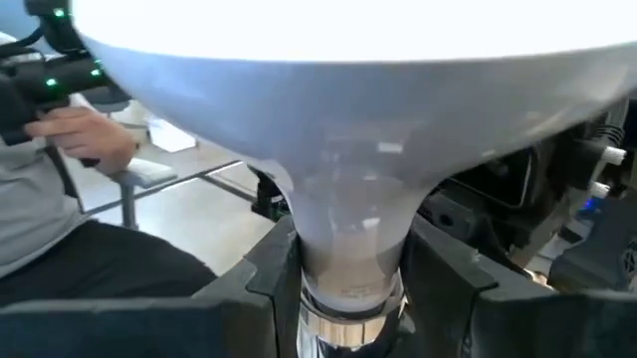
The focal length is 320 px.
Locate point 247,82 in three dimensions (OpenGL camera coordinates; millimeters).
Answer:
(-10, 14, -45)

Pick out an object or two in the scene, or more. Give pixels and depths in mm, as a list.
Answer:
- silver socket (342, 333): 102 mm

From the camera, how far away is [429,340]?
0.253 ft

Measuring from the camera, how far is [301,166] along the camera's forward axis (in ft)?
0.189

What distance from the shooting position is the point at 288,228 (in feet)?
0.297

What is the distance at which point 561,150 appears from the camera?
14.2 centimetres

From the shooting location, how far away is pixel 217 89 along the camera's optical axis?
47mm

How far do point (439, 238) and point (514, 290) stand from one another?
2.5 centimetres

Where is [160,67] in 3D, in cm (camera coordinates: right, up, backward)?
(-2.3, 1.7, -4.8)

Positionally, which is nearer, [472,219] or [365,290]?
[365,290]

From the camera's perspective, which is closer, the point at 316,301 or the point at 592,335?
the point at 592,335

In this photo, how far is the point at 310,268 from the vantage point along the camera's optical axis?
91mm

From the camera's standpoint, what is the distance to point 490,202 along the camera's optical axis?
0.152m

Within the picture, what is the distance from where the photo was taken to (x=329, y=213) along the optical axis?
7.0cm

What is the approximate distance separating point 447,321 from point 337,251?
0.094 feet

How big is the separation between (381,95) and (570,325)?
1.46 inches

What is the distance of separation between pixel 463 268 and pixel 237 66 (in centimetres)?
5.9

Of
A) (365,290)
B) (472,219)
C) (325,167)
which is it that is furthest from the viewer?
(472,219)
